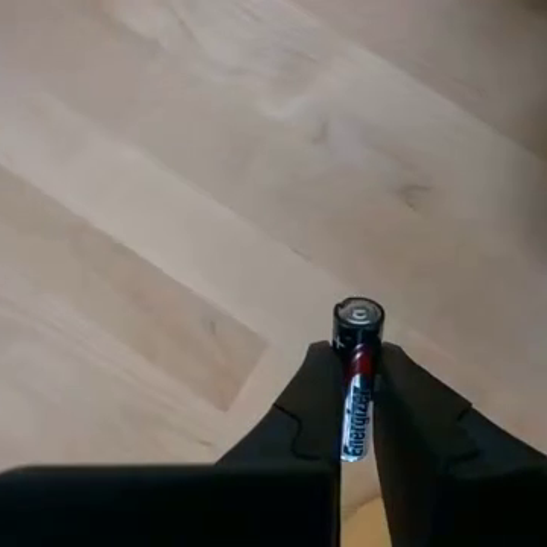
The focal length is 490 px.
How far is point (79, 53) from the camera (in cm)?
23.6
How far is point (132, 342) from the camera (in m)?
0.262
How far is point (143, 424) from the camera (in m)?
0.271
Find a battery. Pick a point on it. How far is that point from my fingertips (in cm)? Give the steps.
Where the fingertips would meet: at (358, 360), depth ≈ 10.9 cm
Battery: at (357, 313), depth ≈ 9.7 cm
Ahead = object depth - fingertip depth = 9.7 - 10.9 = -1.2 cm
Right of the fingertips ≈ -0.1 cm
Down from the fingertips ≈ -1.1 cm
Distance = √(ahead² + right² + down²) = √((-1.2)² + (-0.1)² + (-1.1)²) = 1.6 cm
